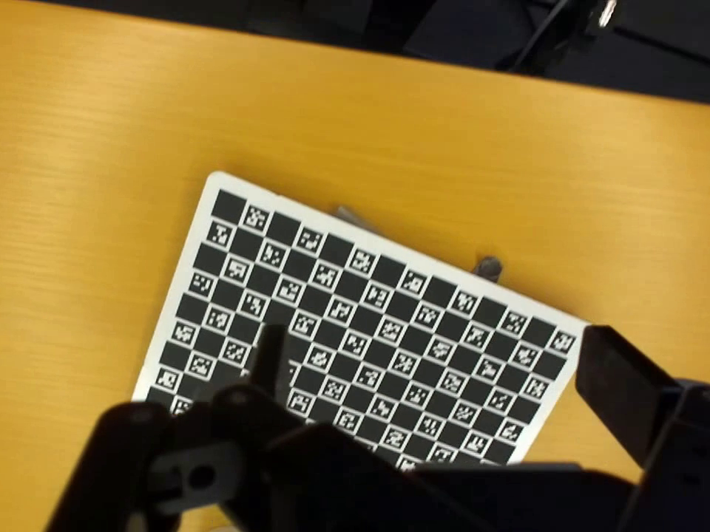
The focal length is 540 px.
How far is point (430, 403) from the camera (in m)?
0.413
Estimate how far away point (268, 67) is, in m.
0.373
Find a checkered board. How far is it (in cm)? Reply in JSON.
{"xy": [435, 357], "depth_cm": 40.2}
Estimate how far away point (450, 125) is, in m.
0.382
